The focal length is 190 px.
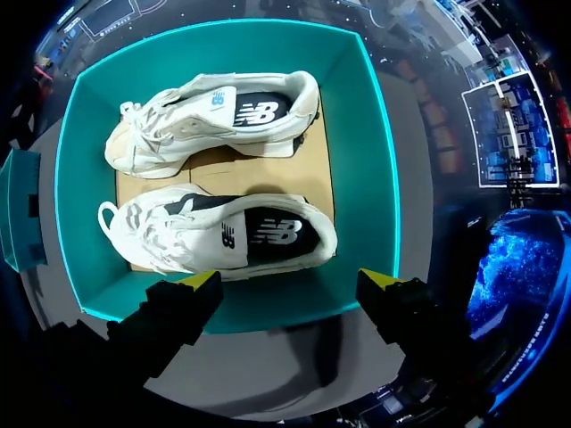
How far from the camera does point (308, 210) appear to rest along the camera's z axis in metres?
0.175

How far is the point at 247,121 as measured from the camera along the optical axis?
0.212 meters

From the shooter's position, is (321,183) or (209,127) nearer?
(209,127)

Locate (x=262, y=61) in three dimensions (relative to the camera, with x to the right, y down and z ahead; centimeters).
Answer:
(-3.5, -18.9, 19.4)

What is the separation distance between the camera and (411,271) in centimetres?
34.9

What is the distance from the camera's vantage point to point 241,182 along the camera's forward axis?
258 millimetres

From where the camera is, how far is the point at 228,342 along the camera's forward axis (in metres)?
0.264

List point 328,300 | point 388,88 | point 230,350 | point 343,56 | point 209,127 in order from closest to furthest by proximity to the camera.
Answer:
point 209,127 < point 328,300 < point 343,56 < point 230,350 < point 388,88

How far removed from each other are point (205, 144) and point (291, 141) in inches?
4.40

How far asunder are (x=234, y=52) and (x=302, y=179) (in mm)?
204

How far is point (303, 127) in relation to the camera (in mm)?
198

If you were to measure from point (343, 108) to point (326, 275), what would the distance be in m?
0.218

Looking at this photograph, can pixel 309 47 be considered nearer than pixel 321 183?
Yes

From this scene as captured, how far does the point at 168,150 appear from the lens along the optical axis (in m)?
0.167

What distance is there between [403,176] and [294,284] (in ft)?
0.984

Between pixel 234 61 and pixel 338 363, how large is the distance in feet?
1.984

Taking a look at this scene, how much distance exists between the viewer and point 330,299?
167 millimetres

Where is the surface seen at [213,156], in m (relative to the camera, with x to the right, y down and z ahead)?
(-0.108, -0.070, 0.248)

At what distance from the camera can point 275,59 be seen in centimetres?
19.3

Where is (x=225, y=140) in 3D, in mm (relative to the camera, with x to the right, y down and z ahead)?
(-63, -64, 171)

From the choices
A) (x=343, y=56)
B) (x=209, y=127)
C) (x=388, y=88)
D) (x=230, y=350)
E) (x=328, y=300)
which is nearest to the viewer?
(x=209, y=127)

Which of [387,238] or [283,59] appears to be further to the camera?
[283,59]

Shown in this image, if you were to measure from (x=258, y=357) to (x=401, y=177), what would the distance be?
45.6 cm
